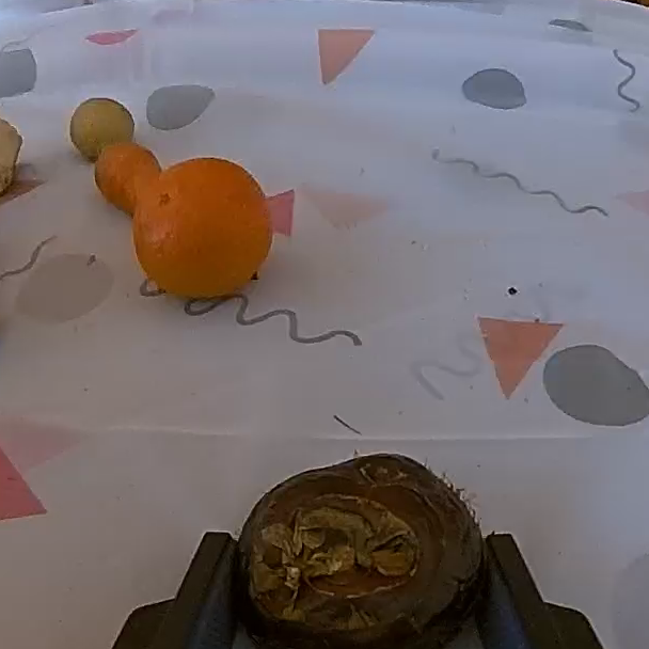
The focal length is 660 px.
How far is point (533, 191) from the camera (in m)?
0.23
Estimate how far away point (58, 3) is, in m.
0.36
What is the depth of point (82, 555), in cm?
12.3
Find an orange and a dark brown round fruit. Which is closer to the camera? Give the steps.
Orange: at (201, 219), depth ≈ 16.1 cm
Dark brown round fruit: at (361, 562), depth ≈ 10.0 cm
Compare the depths: 10.0 < 16.1
Answer: dark brown round fruit
